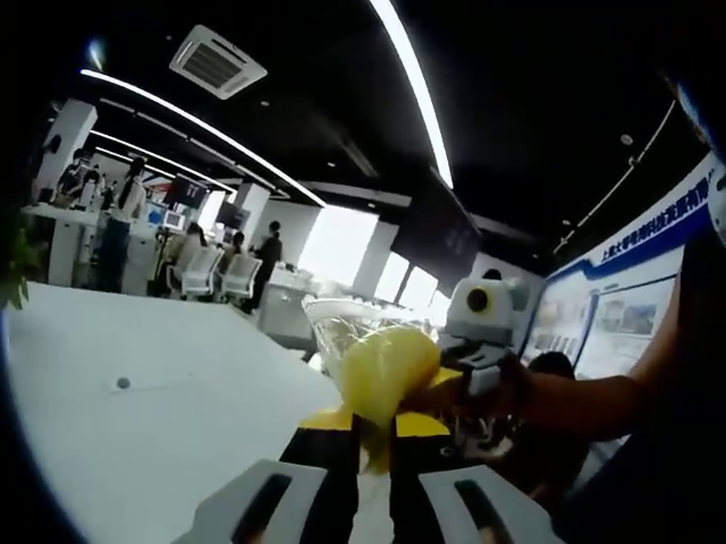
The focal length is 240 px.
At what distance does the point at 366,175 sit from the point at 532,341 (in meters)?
3.675

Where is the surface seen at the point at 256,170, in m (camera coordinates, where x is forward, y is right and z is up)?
(4.523, -2.737, 2.824)

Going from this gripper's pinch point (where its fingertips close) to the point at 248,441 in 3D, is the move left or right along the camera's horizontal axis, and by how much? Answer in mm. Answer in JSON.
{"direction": "left", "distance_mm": 257}

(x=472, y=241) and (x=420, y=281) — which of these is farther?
(x=420, y=281)

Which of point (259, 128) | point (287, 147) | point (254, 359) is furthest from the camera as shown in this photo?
point (287, 147)

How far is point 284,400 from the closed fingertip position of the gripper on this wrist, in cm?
57.3

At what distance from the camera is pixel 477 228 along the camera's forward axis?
3.474ft

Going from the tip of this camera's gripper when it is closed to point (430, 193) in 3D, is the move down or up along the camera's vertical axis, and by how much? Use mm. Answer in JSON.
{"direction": "up", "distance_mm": 394}

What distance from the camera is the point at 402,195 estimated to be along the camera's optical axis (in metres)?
3.893

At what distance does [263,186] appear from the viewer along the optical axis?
16.984 feet

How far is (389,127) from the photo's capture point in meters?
2.286

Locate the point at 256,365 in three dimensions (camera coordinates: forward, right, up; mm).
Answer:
(688, -385, -236)

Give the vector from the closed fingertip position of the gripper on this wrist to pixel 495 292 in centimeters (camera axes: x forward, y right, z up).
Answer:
(10.4, 12.7, 5.0)

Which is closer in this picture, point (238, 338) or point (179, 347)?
point (179, 347)

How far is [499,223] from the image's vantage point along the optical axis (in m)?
3.067

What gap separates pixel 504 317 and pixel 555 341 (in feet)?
9.151

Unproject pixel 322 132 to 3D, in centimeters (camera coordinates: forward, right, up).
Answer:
(266.4, -71.6, 218.1)

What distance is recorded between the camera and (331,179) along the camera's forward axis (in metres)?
4.229

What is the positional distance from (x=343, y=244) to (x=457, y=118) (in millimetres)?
3696

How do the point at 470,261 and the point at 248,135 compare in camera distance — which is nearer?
the point at 470,261

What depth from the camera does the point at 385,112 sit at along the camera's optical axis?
6.670 feet

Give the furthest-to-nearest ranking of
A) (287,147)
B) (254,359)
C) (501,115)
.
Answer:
(287,147)
(501,115)
(254,359)

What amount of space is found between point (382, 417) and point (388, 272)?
180.88 inches

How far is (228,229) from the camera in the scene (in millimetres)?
3054

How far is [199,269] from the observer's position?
2.032 m

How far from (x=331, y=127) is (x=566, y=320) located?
3.688 m

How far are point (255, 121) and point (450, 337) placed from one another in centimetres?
390.6
